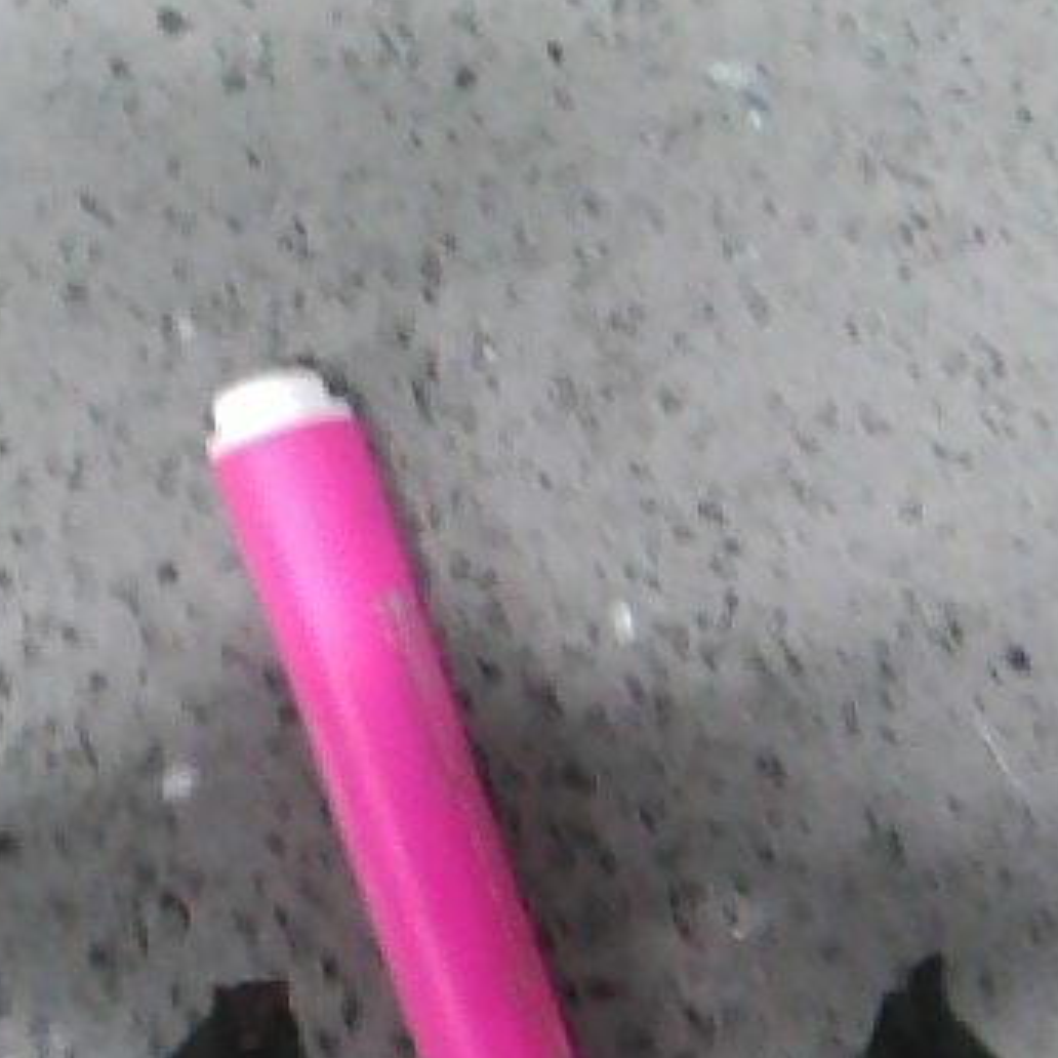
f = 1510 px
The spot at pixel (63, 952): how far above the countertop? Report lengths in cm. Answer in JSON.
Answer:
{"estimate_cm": 0.0}
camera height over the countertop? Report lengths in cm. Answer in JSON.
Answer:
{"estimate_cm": 16.7}
